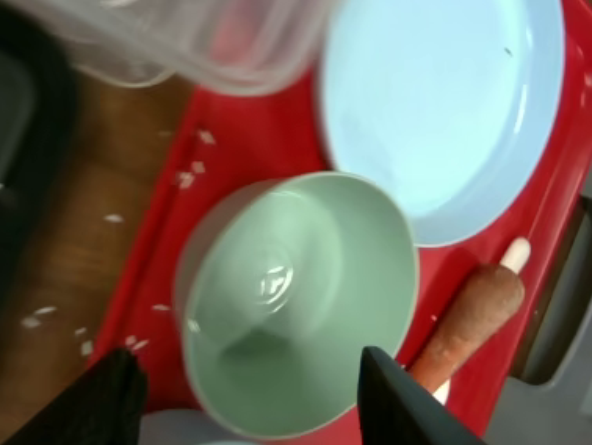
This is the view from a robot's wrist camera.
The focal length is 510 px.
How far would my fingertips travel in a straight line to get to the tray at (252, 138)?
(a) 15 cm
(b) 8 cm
(a) 15 cm
